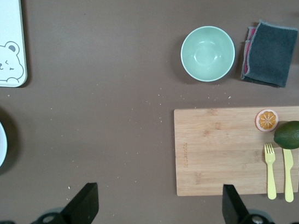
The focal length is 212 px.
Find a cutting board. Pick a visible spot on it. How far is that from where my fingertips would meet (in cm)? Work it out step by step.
Where the fingertips would meet: at (162, 189), depth ≈ 16.4 cm
Cutting board: at (229, 149), depth ≈ 54.6 cm
Forward = object depth - fingertip depth = 54.6 - 16.4 = 38.2 cm
Right of the fingertips ≈ 14.9 cm
Down from the fingertips ≈ 3.7 cm
Total distance = sqrt(forward^2 + right^2 + down^2) = sqrt(38.2^2 + 14.9^2 + 3.7^2) = 41.2 cm
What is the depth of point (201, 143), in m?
0.544
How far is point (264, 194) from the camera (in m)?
0.579
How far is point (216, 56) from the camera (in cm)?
50.1
